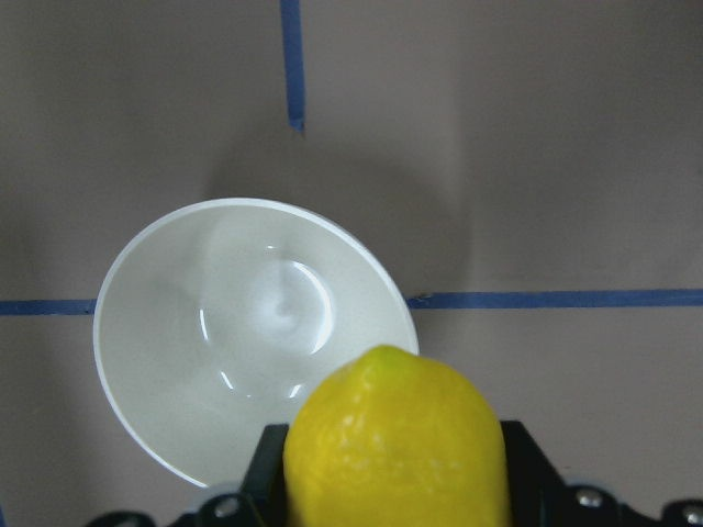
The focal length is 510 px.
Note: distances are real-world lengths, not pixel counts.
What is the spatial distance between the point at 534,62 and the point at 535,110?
0.92 inches

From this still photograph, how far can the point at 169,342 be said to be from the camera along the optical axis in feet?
0.91

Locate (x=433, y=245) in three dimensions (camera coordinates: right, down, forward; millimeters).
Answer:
(42, -8, 282)

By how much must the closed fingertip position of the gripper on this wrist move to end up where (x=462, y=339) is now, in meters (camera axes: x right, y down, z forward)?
(0.050, -0.014, 0.135)

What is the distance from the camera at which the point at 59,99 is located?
0.914 ft

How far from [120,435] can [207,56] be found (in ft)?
0.81

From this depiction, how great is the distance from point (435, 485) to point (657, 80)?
236 millimetres

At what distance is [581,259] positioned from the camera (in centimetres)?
27.6

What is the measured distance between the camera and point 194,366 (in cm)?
28.9

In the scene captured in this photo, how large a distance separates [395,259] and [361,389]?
0.546 feet

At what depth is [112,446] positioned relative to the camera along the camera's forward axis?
337mm

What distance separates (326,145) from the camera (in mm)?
273

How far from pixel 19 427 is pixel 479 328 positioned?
12.22 inches

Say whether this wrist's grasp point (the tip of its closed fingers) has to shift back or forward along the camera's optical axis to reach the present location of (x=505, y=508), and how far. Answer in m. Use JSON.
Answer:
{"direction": "back", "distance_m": 0.038}

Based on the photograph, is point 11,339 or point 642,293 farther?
point 11,339

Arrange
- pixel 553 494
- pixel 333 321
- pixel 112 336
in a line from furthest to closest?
pixel 333 321
pixel 112 336
pixel 553 494

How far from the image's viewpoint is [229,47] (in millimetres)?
264

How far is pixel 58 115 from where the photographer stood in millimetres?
281

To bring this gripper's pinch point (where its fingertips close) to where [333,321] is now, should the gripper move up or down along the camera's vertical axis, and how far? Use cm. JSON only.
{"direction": "up", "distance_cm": 2.5}

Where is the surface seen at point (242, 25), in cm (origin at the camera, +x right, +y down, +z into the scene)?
(-6.0, -12.0, 26.1)

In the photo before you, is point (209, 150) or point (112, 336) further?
point (209, 150)

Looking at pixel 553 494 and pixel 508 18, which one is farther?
pixel 508 18

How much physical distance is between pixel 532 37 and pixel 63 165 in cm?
26.3

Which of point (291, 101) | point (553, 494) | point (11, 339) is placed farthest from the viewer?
point (11, 339)

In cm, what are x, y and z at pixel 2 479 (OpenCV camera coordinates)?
(-24.9, 15.4, 35.2)

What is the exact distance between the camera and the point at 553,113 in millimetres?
258

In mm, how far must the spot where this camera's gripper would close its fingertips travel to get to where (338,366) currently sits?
135
